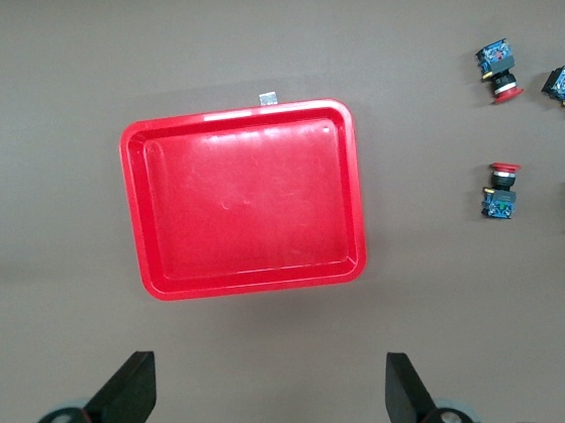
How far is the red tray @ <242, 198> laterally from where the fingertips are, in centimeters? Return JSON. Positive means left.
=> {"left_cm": 7}
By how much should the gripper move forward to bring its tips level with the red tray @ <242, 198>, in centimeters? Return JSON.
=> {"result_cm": 43}
